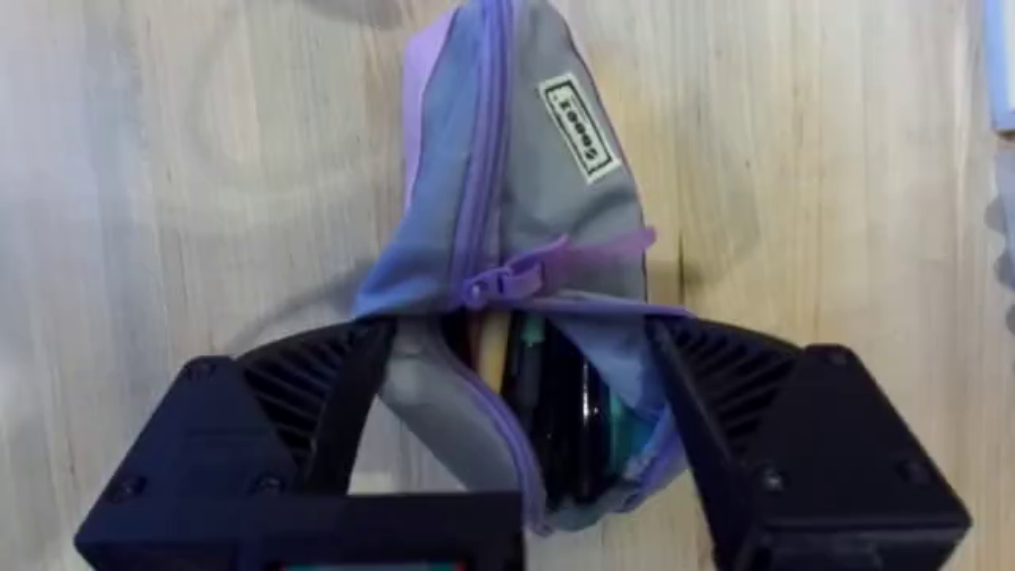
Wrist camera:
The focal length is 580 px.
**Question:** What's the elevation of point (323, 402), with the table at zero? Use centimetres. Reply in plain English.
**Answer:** It's 13.1 centimeters up.

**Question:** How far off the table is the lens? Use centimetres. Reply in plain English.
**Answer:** It's 26.1 centimeters up.

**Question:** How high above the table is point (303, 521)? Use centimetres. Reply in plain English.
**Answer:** It's 17.2 centimeters up.

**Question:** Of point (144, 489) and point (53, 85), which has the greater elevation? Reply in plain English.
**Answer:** Point (144, 489) is higher.

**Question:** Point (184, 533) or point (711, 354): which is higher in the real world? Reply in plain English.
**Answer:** It's point (184, 533).

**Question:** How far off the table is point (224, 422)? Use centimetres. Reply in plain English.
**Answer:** Its height is 14.3 centimeters.

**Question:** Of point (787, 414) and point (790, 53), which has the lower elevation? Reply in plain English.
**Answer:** It's point (790, 53).

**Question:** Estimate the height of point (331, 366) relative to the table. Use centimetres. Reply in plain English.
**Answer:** It's 11.6 centimeters up.

